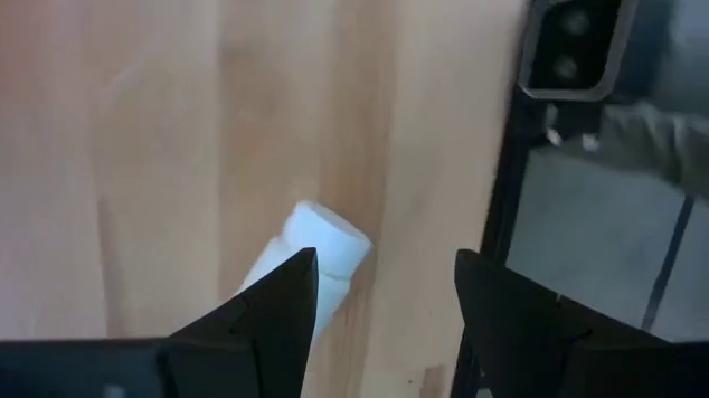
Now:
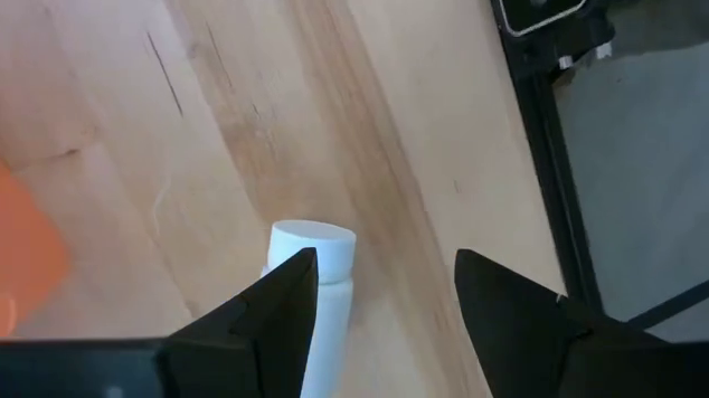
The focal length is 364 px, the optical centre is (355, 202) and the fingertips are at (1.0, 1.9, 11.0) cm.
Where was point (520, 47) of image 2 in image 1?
[523, 106]
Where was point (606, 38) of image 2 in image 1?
[594, 129]
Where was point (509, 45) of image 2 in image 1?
[517, 100]
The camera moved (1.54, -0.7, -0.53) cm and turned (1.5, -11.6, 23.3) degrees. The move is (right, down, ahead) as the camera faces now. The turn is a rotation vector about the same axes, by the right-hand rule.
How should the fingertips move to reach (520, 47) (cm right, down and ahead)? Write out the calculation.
Match in image 1: (523, 106)
Lens distortion: small
With the camera's turn undone = (523, 106) rotated by (-1.5, 11.6, -23.3) degrees = (560, 26)
Disparity in x = 560 − 520 = 40 px
Pixels from centre = 560 − 355 = 205 px
Depth = (focal length × move right − pixels from centre × move ahead) / disparity = (364 × 1.54 − 205 × (-0.53)) / 40 = (560.56 − (-108.65)) / 40 = 669.21 / 40 = 16.7 cm
Right of the camera = (x − centre x) × depth / focal length = (520 − 355) × 16.7 / 364 = 7.6 cm
Down from the camera = (y − centre y) × depth / focal length = (47 − 202) × 16.7 / 364 = -7.1 cm
Offset = (right, down, depth) − fingertips = (7.6, -7.1, 16.7) − (1.0, 1.9, 11.0) = (6.6, -9.0, 5.7) cm
Is that point where the fingertips would close? no
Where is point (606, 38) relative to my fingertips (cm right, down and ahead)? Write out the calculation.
Match in image 1: (594, 129)
Lens distortion: small
With the camera's turn undone = (594, 129) rotated by (-1.5, 11.6, -23.3) degrees = (654, 9)
Disparity in x = 654 − 606 = 48 px
Pixels from centre = 654 − 355 = 299 px
Depth = (focal length × move right − pixels from centre × move ahead) / disparity = (364 × 1.54 − 299 × (-0.53)) / 48 = (560.56 − (-158.47)) / 48 = 719.03 / 48 = 15.0 cm
Right of the camera ≈ 10.5 cm
Down from the camera ≈ -6.9 cm
Offset = (right, down, depth) − fingertips = (10.5, -6.9, 15.0) − (1.0, 1.9, 11.0) = (9.5, -8.8, 4.0) cm
Is that point where the fingertips would close? no
